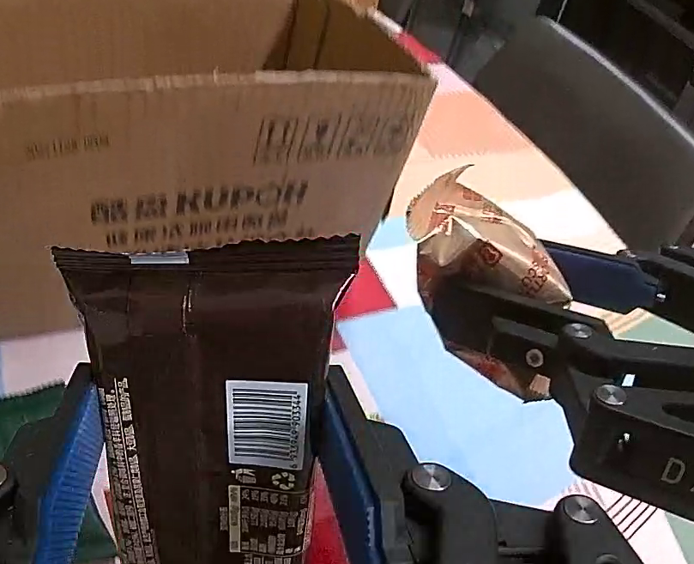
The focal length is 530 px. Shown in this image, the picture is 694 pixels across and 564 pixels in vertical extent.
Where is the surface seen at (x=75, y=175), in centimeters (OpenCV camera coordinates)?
(-10.4, -4.1, 18.2)

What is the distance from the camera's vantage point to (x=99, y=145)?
177 mm

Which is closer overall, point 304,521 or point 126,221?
point 304,521

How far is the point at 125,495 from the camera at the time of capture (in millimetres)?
101

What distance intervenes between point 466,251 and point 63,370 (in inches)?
8.24

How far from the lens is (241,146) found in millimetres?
212

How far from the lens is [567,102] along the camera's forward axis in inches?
25.86

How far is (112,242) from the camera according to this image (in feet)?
0.723

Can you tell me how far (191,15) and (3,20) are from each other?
118 millimetres

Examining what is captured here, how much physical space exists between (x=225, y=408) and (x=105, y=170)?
12.8 centimetres

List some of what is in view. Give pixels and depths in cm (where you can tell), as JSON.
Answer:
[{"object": "open cardboard box", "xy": [163, 174], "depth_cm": 20.4}, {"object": "gold biscuit packet", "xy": [481, 251], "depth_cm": 15.1}, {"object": "dark brown snack pack", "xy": [205, 397], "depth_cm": 10.6}, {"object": "green snack pack", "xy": [16, 419]}]

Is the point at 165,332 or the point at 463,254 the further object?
the point at 463,254

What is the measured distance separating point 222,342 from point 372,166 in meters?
0.175

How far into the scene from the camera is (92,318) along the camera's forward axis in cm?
10.4

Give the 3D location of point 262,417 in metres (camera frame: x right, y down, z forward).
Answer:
(-0.017, 0.029, 0.108)

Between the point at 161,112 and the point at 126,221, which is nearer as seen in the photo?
the point at 161,112

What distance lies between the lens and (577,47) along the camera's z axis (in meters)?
0.651

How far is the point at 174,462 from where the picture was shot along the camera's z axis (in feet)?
0.337
